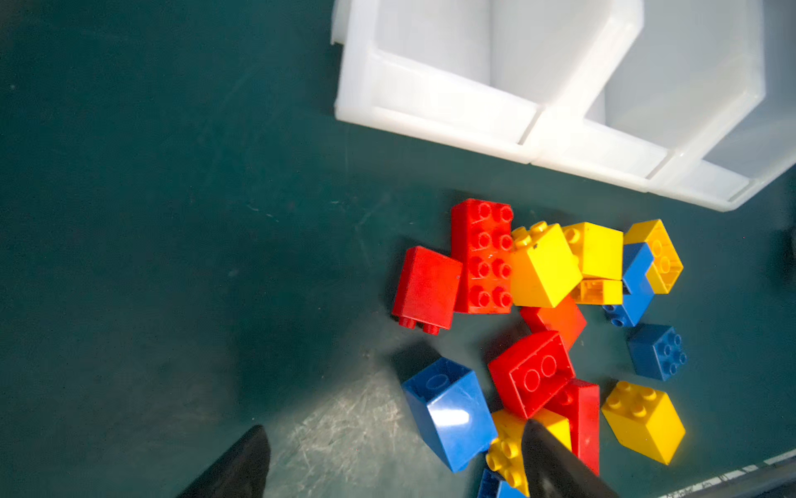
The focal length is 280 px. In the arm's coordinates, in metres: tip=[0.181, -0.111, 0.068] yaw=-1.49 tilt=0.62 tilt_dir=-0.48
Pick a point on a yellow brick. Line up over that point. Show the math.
Yellow brick: at (595, 242)
Spot straight below the gripper: (348, 373)
Offset right in the picture: about 0.156 m
Offset up in the picture: about 0.070 m
Picture right, in the arm's axes = (cos(yaw), sin(yaw)) = (cos(-1.49), sin(-1.49)) = (0.081, -0.997)
Picture up, in the arm's axes = (-sin(yaw), cos(yaw)) = (0.997, 0.081)
Move = offset right * picture right + offset up * picture up = 0.156 * (0.081, -0.997) + 0.070 * (0.997, 0.081) = (0.082, -0.150) m
New position = tip + move = (0.181, -0.111) + (0.082, -0.150) = (0.263, -0.261) m
Distance to move = sqrt(0.082^2 + (-0.150)^2) = 0.171 m
Already lined up (within 0.02 m)? 0.171 >= 0.02, so no
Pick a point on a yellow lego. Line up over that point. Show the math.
Yellow lego: at (639, 412)
Spot straight below the gripper: (348, 373)
Offset right in the picture: about 0.209 m
Offset up in the picture: about -0.043 m
Picture right, in the arm's axes = (cos(yaw), sin(yaw)) = (cos(-1.49), sin(-1.49)) = (0.081, -0.997)
Picture up, in the arm's axes = (-sin(yaw), cos(yaw)) = (0.997, 0.081)
Move = offset right * picture right + offset up * picture up = 0.209 * (0.081, -0.997) + (-0.043) * (0.997, 0.081) = (-0.026, -0.212) m
New position = tip + move = (0.181, -0.111) + (-0.026, -0.212) = (0.155, -0.323) m
Distance to move = sqrt((-0.026)^2 + (-0.212)^2) = 0.214 m
Already lined up (within 0.02 m)? 0.214 >= 0.02, so no
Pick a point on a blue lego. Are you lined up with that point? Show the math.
Blue lego: at (443, 393)
Spot straight below the gripper: (348, 373)
Offset right in the picture: about 0.041 m
Offset up in the picture: about -0.006 m
Picture right, in the arm's axes = (cos(yaw), sin(yaw)) = (cos(-1.49), sin(-1.49)) = (0.081, -0.997)
Picture up, in the arm's axes = (-sin(yaw), cos(yaw)) = (0.997, 0.081)
Move = offset right * picture right + offset up * picture up = 0.041 * (0.081, -0.997) + (-0.006) * (0.997, 0.081) = (-0.003, -0.041) m
New position = tip + move = (0.181, -0.111) + (-0.003, -0.041) = (0.178, -0.152) m
Distance to move = sqrt((-0.003)^2 + (-0.041)^2) = 0.041 m
Lined up (within 0.02 m)? 0.041 >= 0.02, so no
